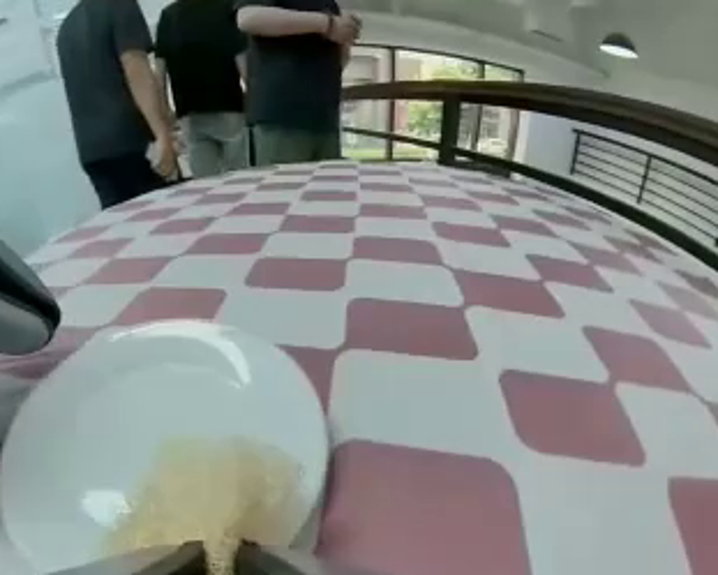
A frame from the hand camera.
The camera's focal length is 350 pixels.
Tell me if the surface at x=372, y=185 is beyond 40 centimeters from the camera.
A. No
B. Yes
B
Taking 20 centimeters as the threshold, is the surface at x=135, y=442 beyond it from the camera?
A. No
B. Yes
A
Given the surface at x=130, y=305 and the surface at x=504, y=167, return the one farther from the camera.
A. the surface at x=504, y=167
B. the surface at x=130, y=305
A
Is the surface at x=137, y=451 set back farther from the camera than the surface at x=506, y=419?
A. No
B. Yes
A
